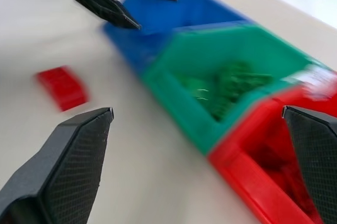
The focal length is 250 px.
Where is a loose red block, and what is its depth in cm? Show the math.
Position in the image: (62, 88)
Edges: (51, 96), (75, 77)
Size in pixels = sqrt((75 - 51)^2 + (96 - 77)^2) = 31 px
Real size: about 3.2 cm
Depth = focal length * real size / size in pixels = 250 * 3.2 / 31 = 25.8 cm
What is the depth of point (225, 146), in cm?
20.7
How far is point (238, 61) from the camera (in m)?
0.344
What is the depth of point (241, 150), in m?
0.202
